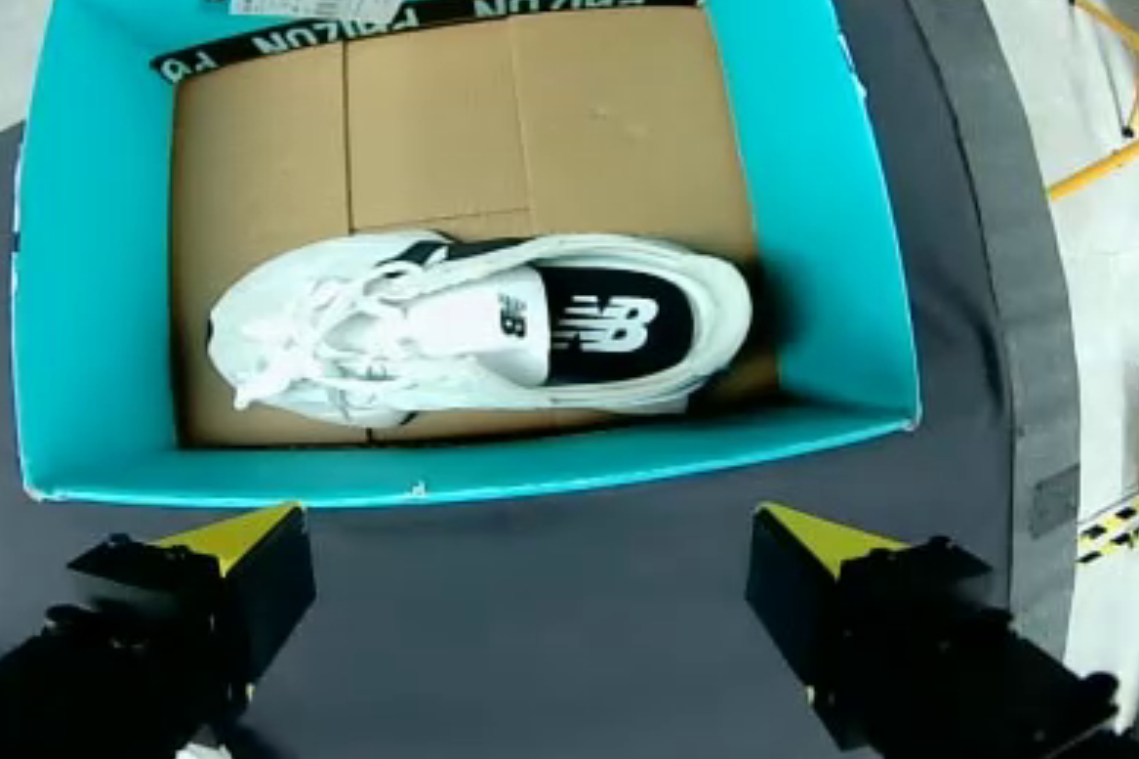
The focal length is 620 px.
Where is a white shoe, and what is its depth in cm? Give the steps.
Position in the image: (367, 329)
Edges: (478, 244), (478, 405)
Apparent size = 405 - 244 = 161 px
Real size: about 7.6 cm
Distance = focal length * real size / apparent size = 620 * 7.6 / 161 = 29.3 cm
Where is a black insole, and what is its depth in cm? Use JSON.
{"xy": [622, 323], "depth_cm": 31.9}
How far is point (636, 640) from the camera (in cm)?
34.3
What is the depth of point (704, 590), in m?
0.347
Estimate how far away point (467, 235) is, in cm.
37.7
